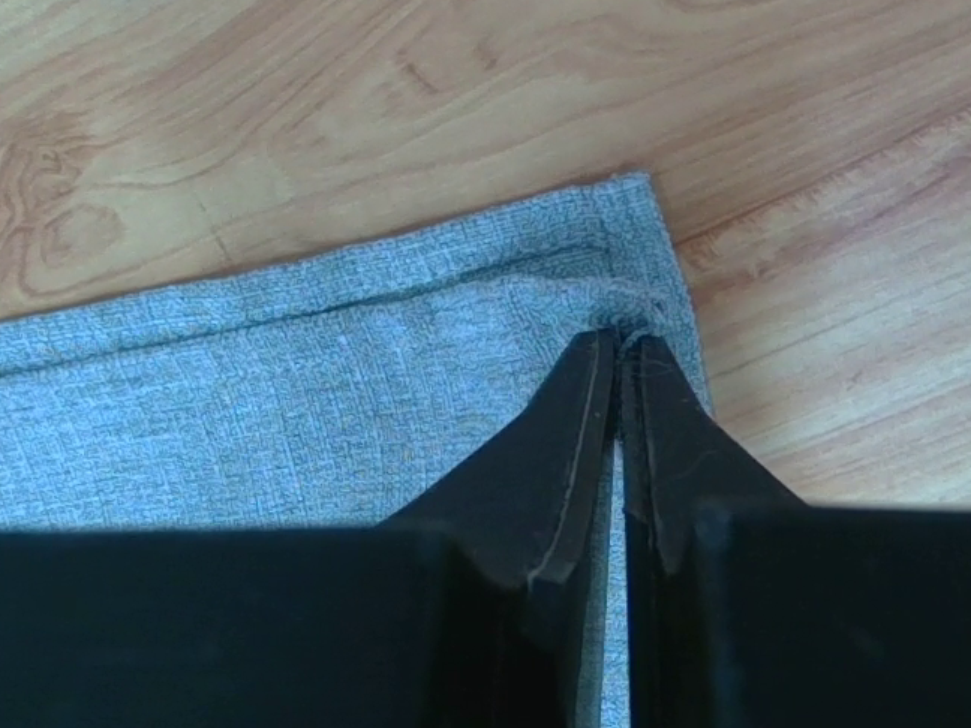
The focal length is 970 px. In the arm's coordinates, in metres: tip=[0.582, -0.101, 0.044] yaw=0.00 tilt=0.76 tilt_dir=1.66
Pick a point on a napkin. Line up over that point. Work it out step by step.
Napkin: pixel (188, 408)
Going straight down, the gripper lands at: (622, 334)
Error right in the picture: about -0.080 m
Error up in the picture: about -0.014 m
Picture right, in the arm's axes = (cos(yaw), sin(yaw)) = (cos(0.00), sin(0.00)) = (1.000, 0.000)
Picture up, in the arm's axes = (-sin(yaw), cos(yaw)) = (0.000, 1.000)
Move = error right * picture right + error up * picture up = -0.080 * (1.000, 0.000) + (-0.014) * (0.000, 1.000) = (-0.080, -0.014) m
Goal = tip + move = (0.582, -0.101) + (-0.080, -0.014) = (0.502, -0.115) m
Distance to move = sqrt((-0.080)^2 + (-0.014)^2) = 0.081 m
Lined up already (within 0.02 m)? 0.081 >= 0.02, so no
